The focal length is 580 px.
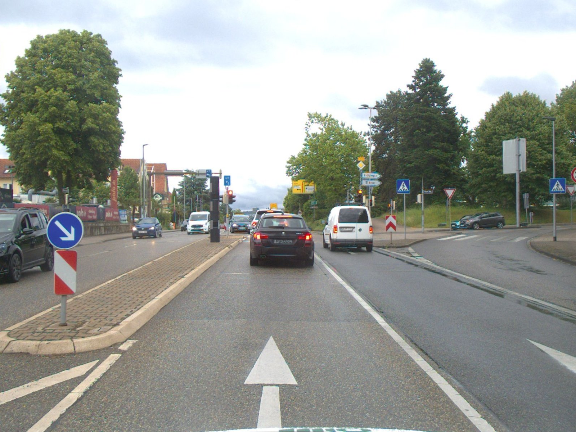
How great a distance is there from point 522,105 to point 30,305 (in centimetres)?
7021

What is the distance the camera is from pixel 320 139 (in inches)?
2757

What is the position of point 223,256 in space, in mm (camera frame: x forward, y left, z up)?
(19523, 2172, -1278)

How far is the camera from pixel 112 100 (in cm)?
5457

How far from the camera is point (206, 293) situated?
10.7 m

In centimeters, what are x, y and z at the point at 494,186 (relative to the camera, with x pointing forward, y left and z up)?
(6855, -2443, 334)

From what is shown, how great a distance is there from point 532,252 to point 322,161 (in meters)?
47.8

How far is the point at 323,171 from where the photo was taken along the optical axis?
73.6m

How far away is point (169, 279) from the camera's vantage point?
11.6 m

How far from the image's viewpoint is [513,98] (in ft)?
230

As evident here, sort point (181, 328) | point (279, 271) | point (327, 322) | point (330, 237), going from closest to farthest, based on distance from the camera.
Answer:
point (181, 328)
point (327, 322)
point (279, 271)
point (330, 237)

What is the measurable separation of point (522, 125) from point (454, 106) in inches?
398

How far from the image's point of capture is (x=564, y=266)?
17.4 m

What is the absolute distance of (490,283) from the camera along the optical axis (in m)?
12.9

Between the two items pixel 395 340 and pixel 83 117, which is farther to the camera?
pixel 83 117

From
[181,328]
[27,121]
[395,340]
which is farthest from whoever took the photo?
[27,121]

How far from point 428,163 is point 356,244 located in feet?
175

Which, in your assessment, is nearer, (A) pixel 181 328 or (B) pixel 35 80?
(A) pixel 181 328

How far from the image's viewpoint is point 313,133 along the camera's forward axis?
7078 cm

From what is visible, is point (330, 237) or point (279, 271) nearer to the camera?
point (279, 271)

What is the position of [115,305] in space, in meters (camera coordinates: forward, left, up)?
(8.54, 2.52, -1.24)

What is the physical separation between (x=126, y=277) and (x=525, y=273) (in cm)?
1017

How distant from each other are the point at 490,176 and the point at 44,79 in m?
48.5
